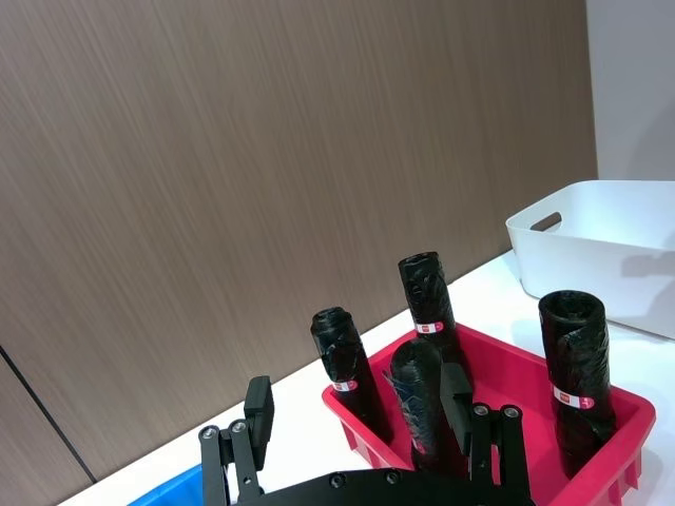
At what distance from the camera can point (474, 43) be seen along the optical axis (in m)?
0.655

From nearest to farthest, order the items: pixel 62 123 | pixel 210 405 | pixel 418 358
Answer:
pixel 418 358
pixel 62 123
pixel 210 405

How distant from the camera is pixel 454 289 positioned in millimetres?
708

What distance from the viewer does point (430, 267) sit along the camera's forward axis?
0.437 meters

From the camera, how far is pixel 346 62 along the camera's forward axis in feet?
1.866

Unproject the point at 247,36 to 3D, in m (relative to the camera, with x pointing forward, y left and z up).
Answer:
(0.508, 0.113, 0.259)

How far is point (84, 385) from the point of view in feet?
1.600

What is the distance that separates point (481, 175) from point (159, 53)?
516mm

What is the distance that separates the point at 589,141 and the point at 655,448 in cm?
64.0

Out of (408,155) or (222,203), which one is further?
(408,155)

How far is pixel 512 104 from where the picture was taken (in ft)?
2.332

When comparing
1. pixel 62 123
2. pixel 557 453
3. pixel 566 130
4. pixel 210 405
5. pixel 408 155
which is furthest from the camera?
pixel 566 130

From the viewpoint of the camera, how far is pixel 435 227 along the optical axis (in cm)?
68.4

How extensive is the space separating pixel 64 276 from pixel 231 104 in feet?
0.911

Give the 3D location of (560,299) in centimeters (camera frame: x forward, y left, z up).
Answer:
(31.2, -16.7, -4.0)

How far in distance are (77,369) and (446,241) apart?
1.819ft

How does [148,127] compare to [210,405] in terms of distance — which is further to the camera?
[210,405]

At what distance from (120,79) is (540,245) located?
54.2 centimetres

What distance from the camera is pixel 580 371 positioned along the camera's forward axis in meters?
0.290

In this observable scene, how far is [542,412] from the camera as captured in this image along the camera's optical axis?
1.308ft

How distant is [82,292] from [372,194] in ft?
1.304

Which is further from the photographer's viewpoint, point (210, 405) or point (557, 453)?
point (210, 405)

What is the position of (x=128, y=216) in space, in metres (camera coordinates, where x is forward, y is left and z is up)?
(0.483, 0.247, 0.036)
